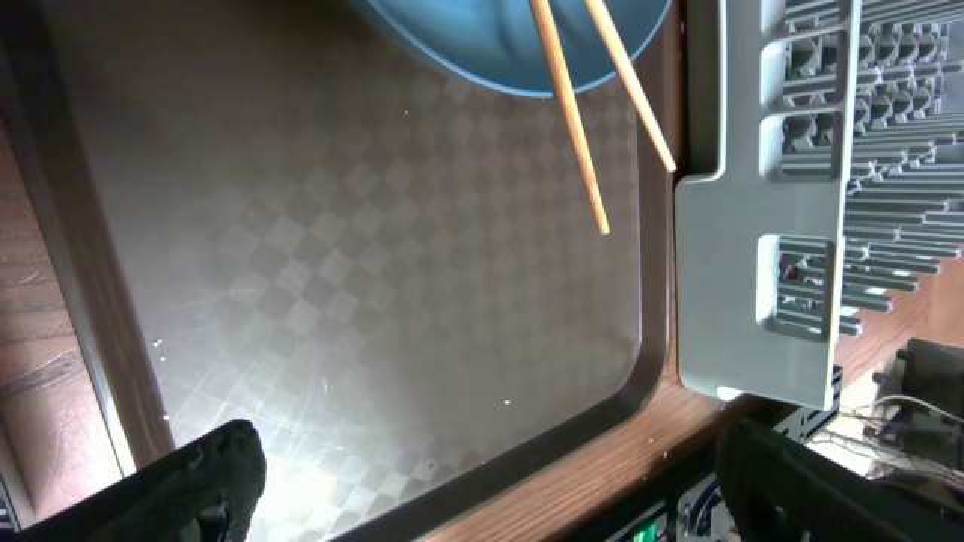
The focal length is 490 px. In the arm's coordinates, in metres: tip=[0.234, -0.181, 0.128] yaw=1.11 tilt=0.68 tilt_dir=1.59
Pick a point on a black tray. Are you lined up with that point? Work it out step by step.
Black tray: at (347, 280)
Spot straight below the gripper: (296, 309)
Offset right in the image ≈ 0.021 m
Offset up in the image ≈ 0.011 m
Image right, in the arm's axes = (cos(yaw), sin(yaw)) = (cos(1.11), sin(1.11)) = (0.445, 0.896)
Image up, in the arm's axes = (-sin(yaw), cos(yaw)) = (-0.896, 0.445)
Move = offset right × image right + offset up × image up = 0.021 × (0.445, 0.896) + 0.011 × (-0.896, 0.445) = (-0.001, 0.024) m
Goal = tip + move = (0.234, -0.181) + (-0.001, 0.024) = (0.233, -0.157) m
Length of the move = √((-0.001)² + 0.024²) = 0.024 m
Lined up (within 0.02 m)? 0.024 ≥ 0.02, so no
